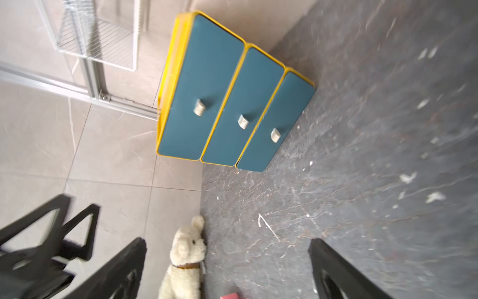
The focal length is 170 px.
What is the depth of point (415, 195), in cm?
17.3
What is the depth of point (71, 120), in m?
0.58
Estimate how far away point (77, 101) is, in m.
0.61
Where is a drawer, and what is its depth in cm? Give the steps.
Location: (261, 72)
Endpoints: (221, 164), (267, 55)
Apparent size = √((267 − 221)² + (164 − 55)²) = 118 px
Real size ≈ 17.9 cm
Distance from the camera = focal length × real size / apparent size = 170 × 17.9 / 118 = 25.8 cm
